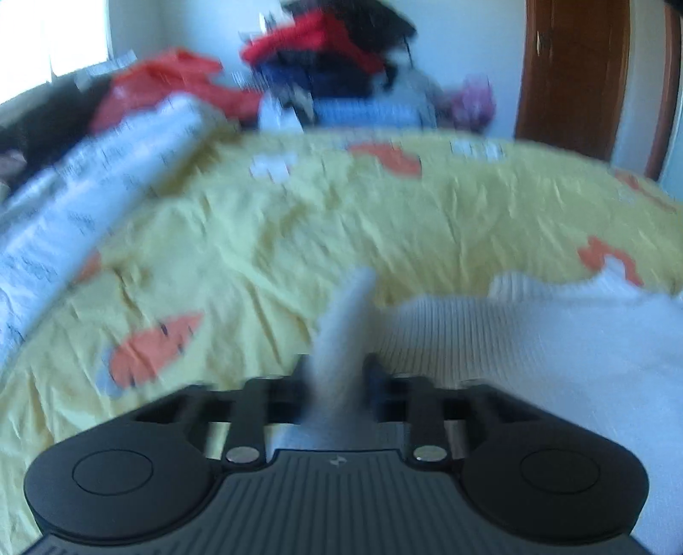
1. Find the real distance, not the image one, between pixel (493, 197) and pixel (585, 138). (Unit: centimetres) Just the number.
225.6
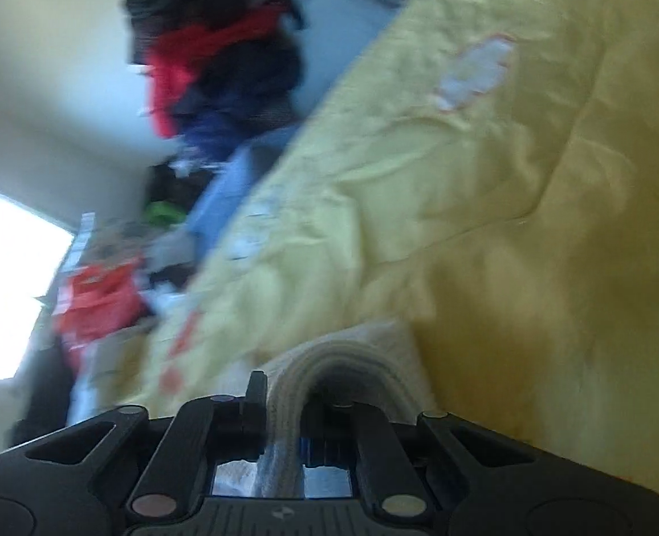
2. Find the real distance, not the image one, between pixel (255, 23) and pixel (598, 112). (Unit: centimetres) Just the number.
149.1
